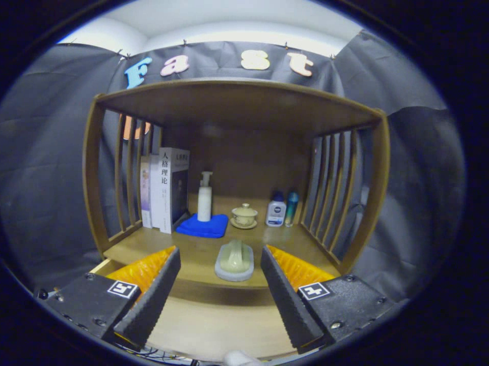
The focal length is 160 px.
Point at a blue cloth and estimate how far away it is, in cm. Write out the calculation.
Position in the image: (210, 229)
Edges: (180, 224), (227, 226)
Apparent size = √((227 − 180)² + (226 − 224)²) = 47 px
Physical size ≈ 14.0 cm
Depth = focal length × physical size / apparent size = 160 × 14.0 / 47 = 47.7 cm
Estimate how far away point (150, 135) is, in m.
0.45
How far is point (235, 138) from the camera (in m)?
0.54
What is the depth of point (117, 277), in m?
0.07
